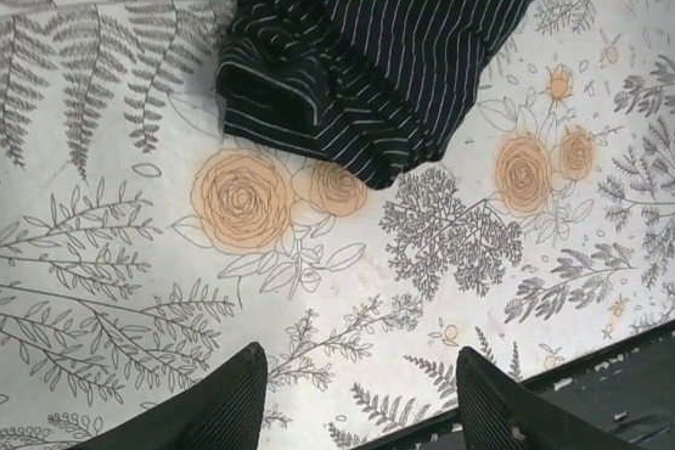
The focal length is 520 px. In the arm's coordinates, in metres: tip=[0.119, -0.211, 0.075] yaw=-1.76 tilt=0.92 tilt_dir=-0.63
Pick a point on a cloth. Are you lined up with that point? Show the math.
Cloth: at (352, 67)
Going straight down, the gripper lands at: (279, 326)
Offset right in the picture ≈ 0.019 m
Offset up in the picture ≈ 0.097 m
Picture right, in the arm's axes = (cos(yaw), sin(yaw)) = (cos(-1.76), sin(-1.76)) = (-0.188, -0.982)
Picture up, in the arm's axes = (-sin(yaw), cos(yaw)) = (0.982, -0.188)
Move = offset right * picture right + offset up * picture up = 0.019 * (-0.188, -0.982) + 0.097 * (0.982, -0.188) = (0.092, -0.037) m
Target = tip + move = (0.119, -0.211) + (0.092, -0.037) = (0.211, -0.248) m
Distance to move = sqrt(0.092^2 + (-0.037)^2) = 0.099 m
Lined up (within 0.02 m)? 0.099 >= 0.02, so no
